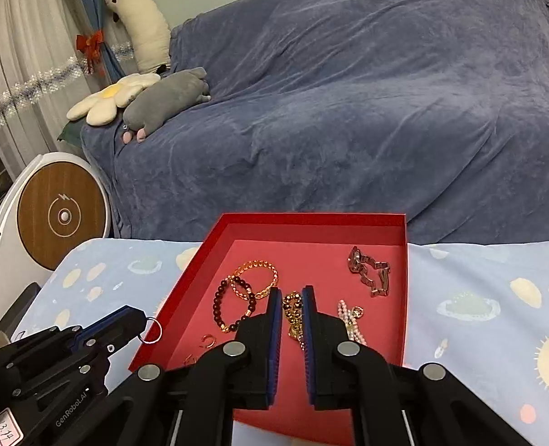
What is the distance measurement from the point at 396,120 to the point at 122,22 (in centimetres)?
185.1

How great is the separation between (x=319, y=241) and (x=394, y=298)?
125 millimetres

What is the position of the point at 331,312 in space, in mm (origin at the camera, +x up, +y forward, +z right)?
(-94, 277, 58)

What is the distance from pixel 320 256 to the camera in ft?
1.11

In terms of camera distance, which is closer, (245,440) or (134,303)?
(245,440)

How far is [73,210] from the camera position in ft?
3.11

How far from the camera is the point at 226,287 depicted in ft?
1.13

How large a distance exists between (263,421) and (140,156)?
1038mm

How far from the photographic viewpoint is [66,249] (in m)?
0.92

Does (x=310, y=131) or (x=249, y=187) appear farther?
(x=249, y=187)

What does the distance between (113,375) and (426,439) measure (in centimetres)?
35.7

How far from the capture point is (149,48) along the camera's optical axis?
4.460ft

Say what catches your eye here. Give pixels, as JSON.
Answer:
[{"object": "gold chain", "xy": [293, 318]}]

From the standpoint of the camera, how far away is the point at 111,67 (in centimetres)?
129.0

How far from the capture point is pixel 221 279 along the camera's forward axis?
35.5cm

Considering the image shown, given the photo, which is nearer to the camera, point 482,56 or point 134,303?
point 134,303

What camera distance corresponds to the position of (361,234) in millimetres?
325

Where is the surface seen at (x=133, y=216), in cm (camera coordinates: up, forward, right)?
(2.9, 115.5, -64.2)
